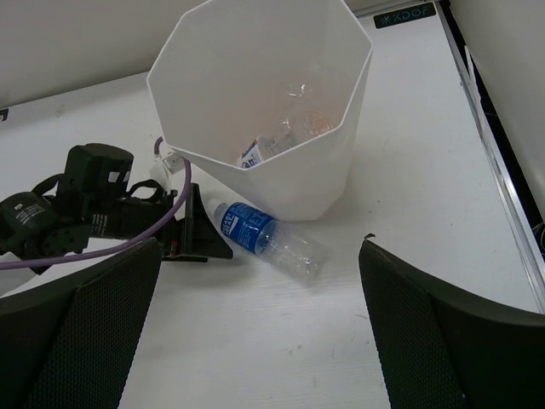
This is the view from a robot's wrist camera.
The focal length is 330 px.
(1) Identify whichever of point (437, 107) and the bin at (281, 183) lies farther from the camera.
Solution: Point (437, 107)
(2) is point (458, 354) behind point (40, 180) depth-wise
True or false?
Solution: False
